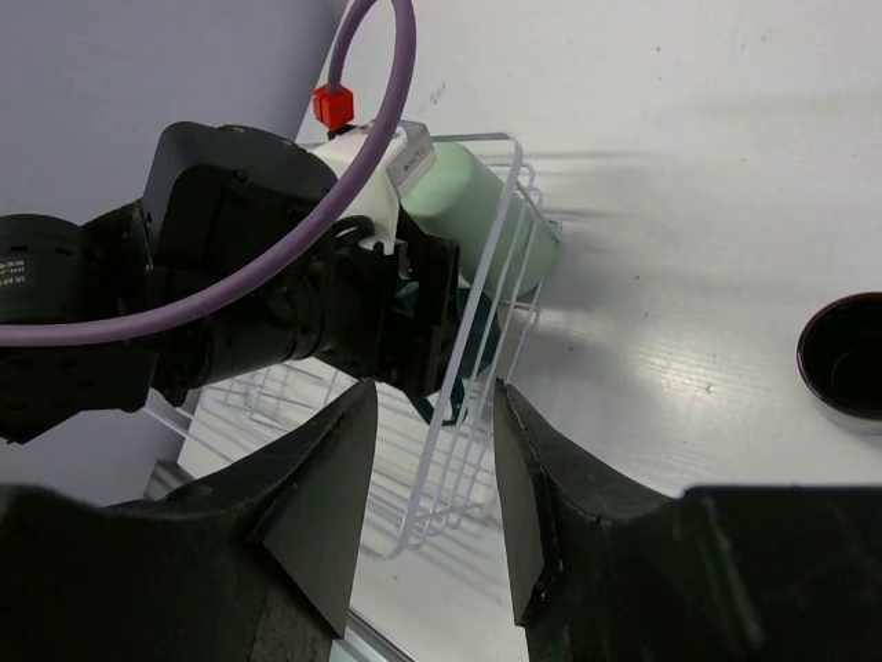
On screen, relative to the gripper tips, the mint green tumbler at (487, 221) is higher.
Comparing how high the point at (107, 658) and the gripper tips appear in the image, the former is lower.
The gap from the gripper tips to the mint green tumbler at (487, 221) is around 25.3 cm.
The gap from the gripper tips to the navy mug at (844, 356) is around 29.4 cm.
